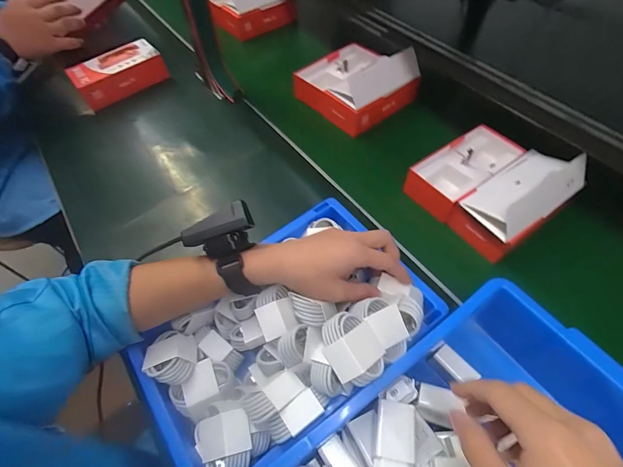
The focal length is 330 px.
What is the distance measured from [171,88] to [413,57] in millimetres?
525

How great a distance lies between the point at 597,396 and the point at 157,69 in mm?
913

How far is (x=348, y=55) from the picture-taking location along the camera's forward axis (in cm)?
73.1

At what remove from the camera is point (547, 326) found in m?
0.333

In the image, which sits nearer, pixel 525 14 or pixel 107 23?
pixel 107 23

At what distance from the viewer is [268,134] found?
25.53 inches

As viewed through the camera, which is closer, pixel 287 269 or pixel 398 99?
pixel 287 269

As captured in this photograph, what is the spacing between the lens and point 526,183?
1.533 feet

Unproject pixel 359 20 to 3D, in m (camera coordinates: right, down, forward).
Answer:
(0.126, -0.561, 0.878)

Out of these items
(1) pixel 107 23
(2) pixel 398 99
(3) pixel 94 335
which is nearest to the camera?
(3) pixel 94 335

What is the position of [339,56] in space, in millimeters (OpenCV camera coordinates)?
(60, -383, 721)

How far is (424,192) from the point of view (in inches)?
20.44

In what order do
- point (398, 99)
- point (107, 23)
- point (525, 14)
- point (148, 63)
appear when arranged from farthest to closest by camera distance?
point (525, 14)
point (107, 23)
point (148, 63)
point (398, 99)

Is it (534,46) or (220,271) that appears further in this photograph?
(534,46)

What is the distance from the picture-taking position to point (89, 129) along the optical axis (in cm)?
69.7

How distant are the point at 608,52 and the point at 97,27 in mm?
1448

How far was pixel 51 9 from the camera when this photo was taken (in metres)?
0.669

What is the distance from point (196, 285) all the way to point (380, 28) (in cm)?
87.6

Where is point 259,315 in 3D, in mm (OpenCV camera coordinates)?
(-54, 85, 346)

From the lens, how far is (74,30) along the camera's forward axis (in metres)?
0.739

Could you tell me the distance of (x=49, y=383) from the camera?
27.3 centimetres

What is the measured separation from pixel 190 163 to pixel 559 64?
1.247 meters

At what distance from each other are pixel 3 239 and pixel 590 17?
5.821 ft
